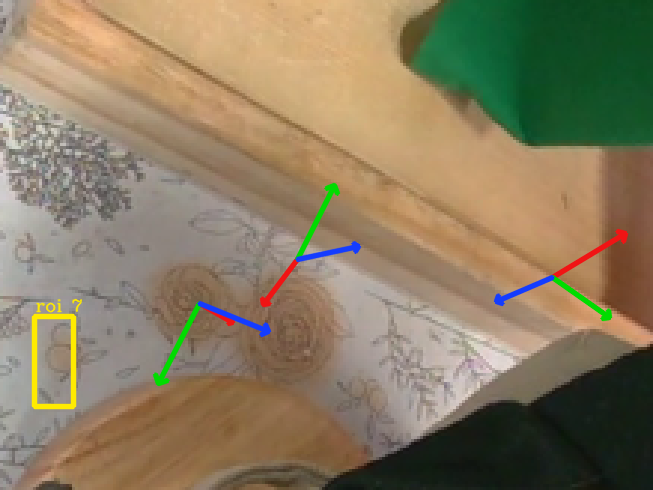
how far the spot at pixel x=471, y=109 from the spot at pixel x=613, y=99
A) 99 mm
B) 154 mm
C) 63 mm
C)
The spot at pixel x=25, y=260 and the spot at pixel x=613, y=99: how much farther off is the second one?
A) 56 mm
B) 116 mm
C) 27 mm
A)
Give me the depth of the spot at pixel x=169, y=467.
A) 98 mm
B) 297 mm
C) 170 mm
B)
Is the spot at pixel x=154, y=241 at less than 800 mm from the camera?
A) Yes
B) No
A)
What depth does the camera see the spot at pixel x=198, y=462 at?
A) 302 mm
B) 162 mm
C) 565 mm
A)
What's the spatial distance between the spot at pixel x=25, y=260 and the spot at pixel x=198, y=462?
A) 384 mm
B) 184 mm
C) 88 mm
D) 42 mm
C)
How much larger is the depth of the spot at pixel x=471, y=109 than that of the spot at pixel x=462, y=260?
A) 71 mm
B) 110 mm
A)
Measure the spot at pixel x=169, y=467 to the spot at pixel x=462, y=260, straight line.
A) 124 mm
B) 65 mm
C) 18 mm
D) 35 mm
A)
